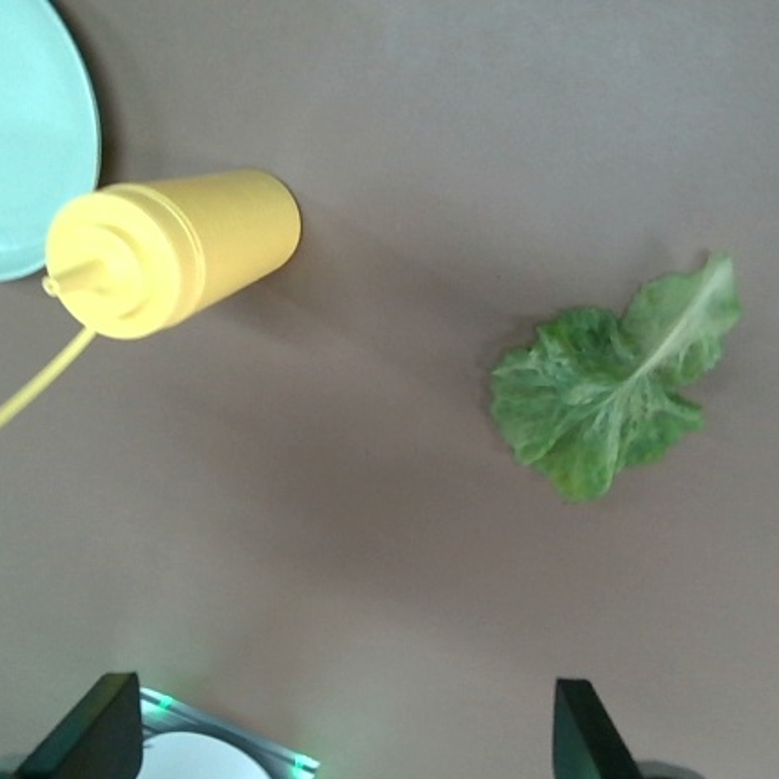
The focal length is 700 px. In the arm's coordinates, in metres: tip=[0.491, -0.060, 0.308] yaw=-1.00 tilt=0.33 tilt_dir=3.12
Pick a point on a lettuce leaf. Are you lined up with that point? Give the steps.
Lettuce leaf: pixel (587, 406)
Spot straight below the gripper: (469, 347)
Gap right in the picture ~ 0.075 m
Gap up in the picture ~ -0.031 m
Picture right, in the arm's axes = (cos(yaw), sin(yaw)) = (cos(-1.00), sin(-1.00)) = (0.540, -0.841)
Picture up, in the arm's axes = (-sin(yaw), cos(yaw)) = (0.841, 0.540)
Move = gap right * picture right + gap up * picture up = 0.075 * (0.540, -0.841) + (-0.031) * (0.841, 0.540) = (0.014, -0.080) m
Goal = tip + move = (0.491, -0.060) + (0.014, -0.080) = (0.505, -0.140) m
Distance to move = sqrt(0.014**2 + (-0.080)**2) = 0.081 m
Lined up (within 0.02 m)? 0.081 >= 0.02, so no
